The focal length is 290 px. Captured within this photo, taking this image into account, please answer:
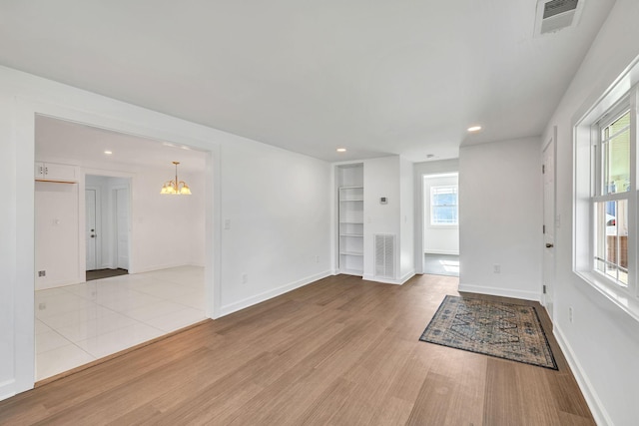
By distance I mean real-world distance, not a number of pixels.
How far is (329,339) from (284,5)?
2.84m

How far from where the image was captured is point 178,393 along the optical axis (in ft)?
6.92

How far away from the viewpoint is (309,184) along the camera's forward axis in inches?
213

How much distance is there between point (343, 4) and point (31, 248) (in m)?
2.78

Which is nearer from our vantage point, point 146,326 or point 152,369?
point 152,369

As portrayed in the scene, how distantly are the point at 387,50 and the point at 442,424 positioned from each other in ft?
7.88

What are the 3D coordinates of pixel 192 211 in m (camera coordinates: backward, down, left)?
(-7.57, -0.05, 3.38)

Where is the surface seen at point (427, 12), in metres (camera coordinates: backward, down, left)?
(-1.52, -1.07, -0.58)

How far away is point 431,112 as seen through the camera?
3.01 m

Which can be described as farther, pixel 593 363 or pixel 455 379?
pixel 455 379

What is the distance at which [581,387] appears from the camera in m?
2.07

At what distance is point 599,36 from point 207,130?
3.53 metres

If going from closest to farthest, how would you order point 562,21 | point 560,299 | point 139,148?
point 562,21 → point 560,299 → point 139,148

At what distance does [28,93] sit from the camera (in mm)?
2156

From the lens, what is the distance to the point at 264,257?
4352mm

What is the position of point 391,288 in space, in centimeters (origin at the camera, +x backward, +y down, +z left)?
(-488, 130, -124)

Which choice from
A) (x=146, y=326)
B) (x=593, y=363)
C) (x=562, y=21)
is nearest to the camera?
(x=562, y=21)

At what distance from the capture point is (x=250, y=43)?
70.3 inches

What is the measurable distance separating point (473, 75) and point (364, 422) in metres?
2.58

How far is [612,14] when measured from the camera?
4.94 ft

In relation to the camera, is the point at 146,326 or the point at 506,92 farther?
the point at 146,326

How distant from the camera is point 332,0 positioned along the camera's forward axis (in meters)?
1.42

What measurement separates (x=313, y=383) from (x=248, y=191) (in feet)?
8.71
